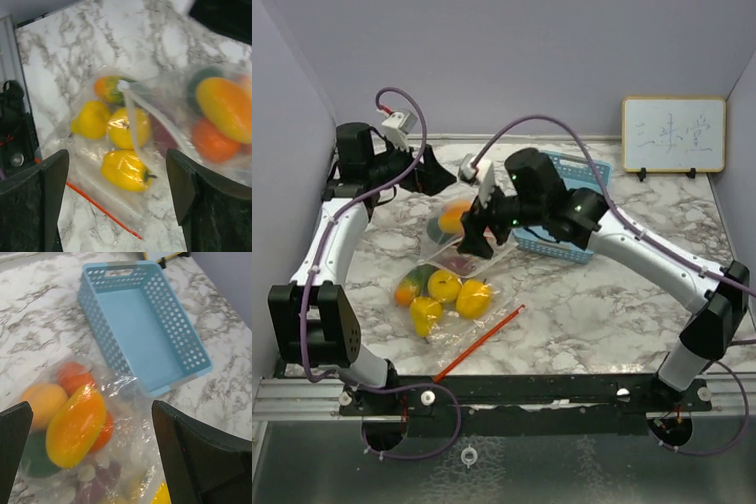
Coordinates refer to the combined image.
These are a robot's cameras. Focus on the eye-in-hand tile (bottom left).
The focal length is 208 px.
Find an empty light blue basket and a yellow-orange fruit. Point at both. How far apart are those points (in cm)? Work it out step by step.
Empty light blue basket: at (141, 319), depth ≈ 53.1 cm
Yellow-orange fruit: at (75, 424), depth ≈ 27.1 cm
Offset across the image ≈ 25.5 cm
Depth offset = 53.1 − 27.1 = 26.0 cm
Straight-line distance = √(offset across the image² + depth offset²) = √(25.5² + 26.0²) = 36.4 cm
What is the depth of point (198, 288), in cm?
67.2
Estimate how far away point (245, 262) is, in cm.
65.5
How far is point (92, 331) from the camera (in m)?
0.468
